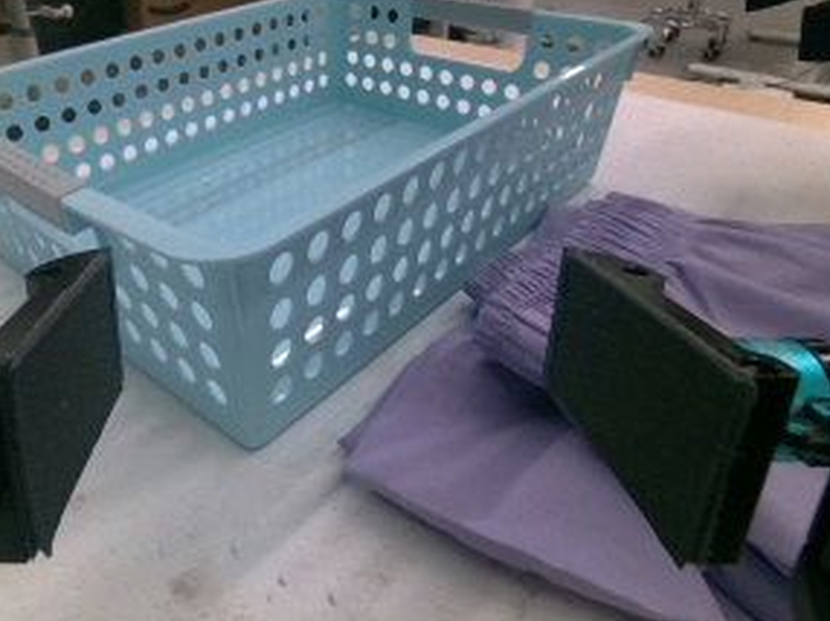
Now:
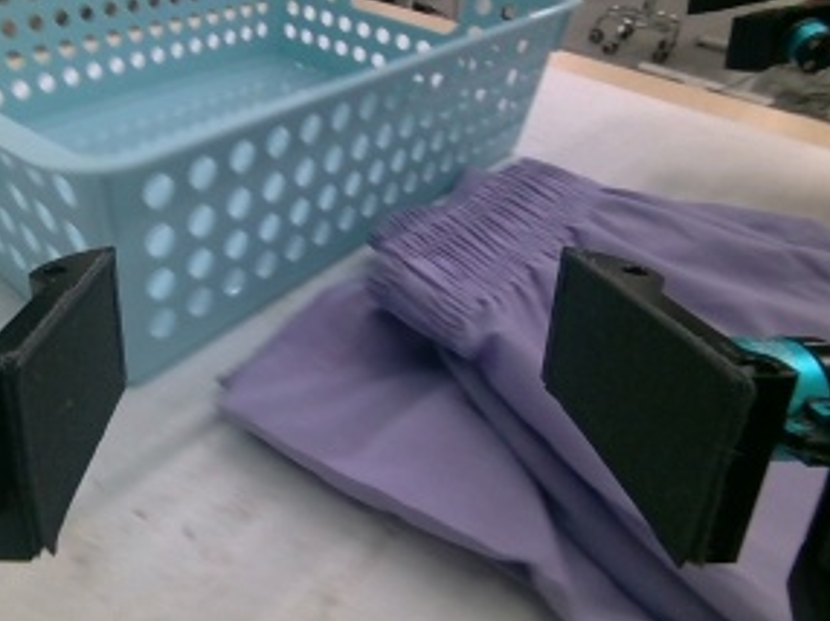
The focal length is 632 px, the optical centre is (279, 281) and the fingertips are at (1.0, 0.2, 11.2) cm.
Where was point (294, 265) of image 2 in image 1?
[395, 319]
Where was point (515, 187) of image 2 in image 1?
[608, 225]
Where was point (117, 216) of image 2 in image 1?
[245, 296]
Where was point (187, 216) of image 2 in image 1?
[305, 287]
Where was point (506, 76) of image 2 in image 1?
[584, 112]
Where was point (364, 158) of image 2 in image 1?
[456, 209]
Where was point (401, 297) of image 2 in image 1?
[514, 349]
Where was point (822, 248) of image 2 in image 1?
out of view
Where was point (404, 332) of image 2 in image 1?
[518, 382]
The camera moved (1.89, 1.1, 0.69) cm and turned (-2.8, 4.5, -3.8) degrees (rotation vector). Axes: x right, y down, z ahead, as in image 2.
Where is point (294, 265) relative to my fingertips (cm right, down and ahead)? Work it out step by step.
Match in image 1: (395, 319)
Lens distortion: small
Corrected for the turn = (395, 319) rotated by (2.8, -4.5, 3.8) degrees = (342, 294)
Parallax in x = 342 - 294 = 48 px
Pixels from centre = 342 - 279 = 63 px
Depth = (focal length · move right - pixels from centre · move ahead) / parallax = (632 · 1.89 - 63 · 0.69) / 48 = (1194.48 - 43.47) / 48 = 1151.01 / 48 = 24.0 cm
Right of the camera = (x - centre x) · depth / focal length = (294 - 279) · 24.0 / 632 = 0.6 cm
Down from the camera = (y - centre y) · depth / focal length = (265 - 281) · 24.0 / 632 = -0.6 cm
From the fingertips = (right, down, depth) - fingertips = (0.6, -0.6, 24.0) - (1.0, 0.2, 11.2) = (-0.4, -0.8, 12.8) cm
Is that point where the fingertips would close? no
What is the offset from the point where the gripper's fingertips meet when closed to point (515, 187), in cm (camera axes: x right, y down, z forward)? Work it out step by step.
Match in image 1: (608, 225)
Lens distortion: small
Corrected for the turn = (608, 225) rotated by (2.8, -4.5, 3.8) degrees = (552, 216)
Parallax in x = 552 - 515 = 37 px
Pixels from centre = 552 - 279 = 273 px
Depth = (focal length · move right - pixels from centre · move ahead) / parallax = (632 · 1.89 - 273 · 0.69) / 37 = (1194.48 - 188.37) / 37 = 1006.11 / 37 = 27.2 cm
Right of the camera = (x - centre x) · depth / focal length = (515 - 279) · 27.2 / 632 = 10.2 cm
Down from the camera = (y - centre y) · depth / focal length = (187 - 281) · 27.2 / 632 = -4.0 cm
From the fingertips = (right, down, depth) - fingertips = (10.2, -4.0, 27.2) - (1.0, 0.2, 11.2) = (9.2, -4.2, 16.0) cm
Is that point where the fingertips would close? no
